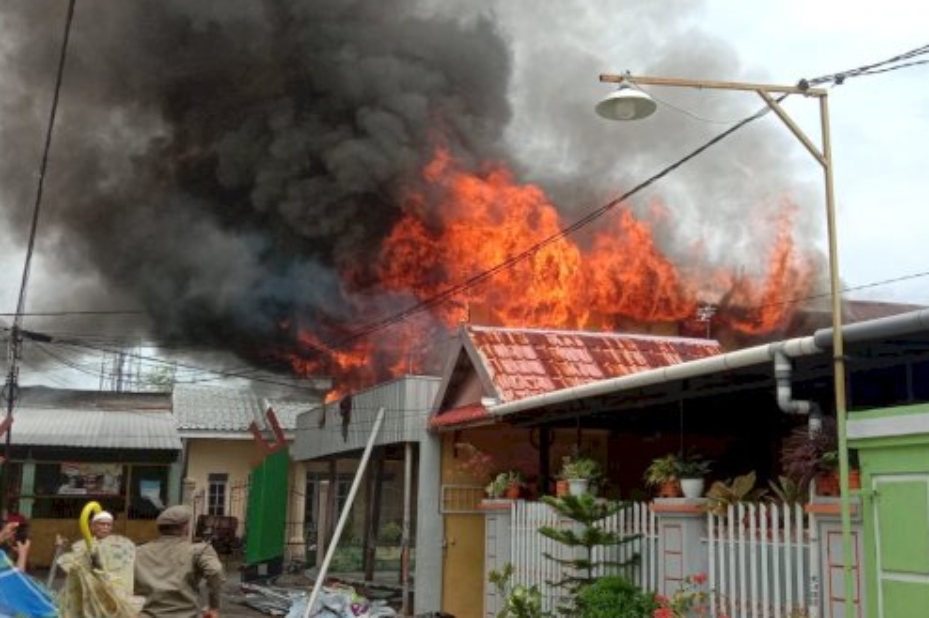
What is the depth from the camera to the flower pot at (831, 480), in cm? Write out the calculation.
Edge pixels: (814, 485), (860, 480)
True span across the view ≈ 32.0 cm
Apparent span = √((860 − 814)² + (485 − 480)²) = 46 px
Focal length ≈ 1020 px
Distance = focal length × true span / apparent span = 1020 × 32.0 / 46 = 709.6 cm
